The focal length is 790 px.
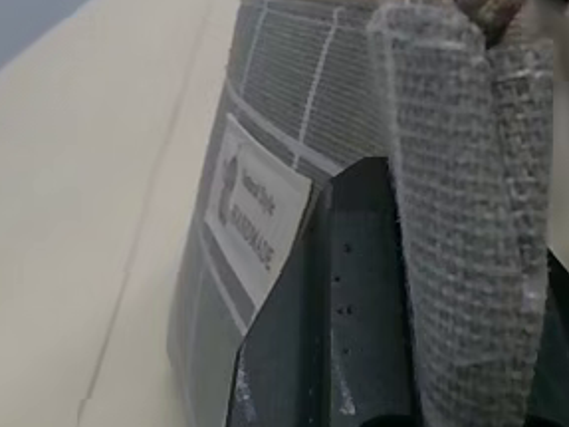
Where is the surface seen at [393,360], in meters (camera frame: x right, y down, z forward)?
(0.009, 0.011, 0.063)

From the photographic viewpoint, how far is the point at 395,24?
61 mm

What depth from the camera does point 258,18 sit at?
169 mm

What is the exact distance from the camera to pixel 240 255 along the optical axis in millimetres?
166

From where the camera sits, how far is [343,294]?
6.7cm

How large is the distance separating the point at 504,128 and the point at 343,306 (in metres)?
0.02

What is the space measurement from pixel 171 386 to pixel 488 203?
0.22m

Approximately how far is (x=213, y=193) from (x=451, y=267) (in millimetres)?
133

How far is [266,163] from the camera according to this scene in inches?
6.09

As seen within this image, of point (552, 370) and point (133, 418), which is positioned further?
point (133, 418)

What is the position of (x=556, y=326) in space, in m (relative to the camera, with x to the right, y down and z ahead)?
(0.023, 0.009, 0.065)

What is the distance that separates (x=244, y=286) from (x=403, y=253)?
0.310 ft

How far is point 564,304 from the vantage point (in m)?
0.07

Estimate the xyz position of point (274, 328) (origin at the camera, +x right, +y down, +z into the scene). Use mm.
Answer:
(-1, 10, 69)

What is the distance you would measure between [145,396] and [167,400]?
1.3cm

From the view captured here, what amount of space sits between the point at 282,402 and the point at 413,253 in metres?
0.01

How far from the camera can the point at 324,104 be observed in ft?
0.43

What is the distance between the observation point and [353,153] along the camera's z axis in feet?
0.39

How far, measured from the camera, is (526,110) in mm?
59

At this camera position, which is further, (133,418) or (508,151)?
(133,418)

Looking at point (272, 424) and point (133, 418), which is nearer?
point (272, 424)
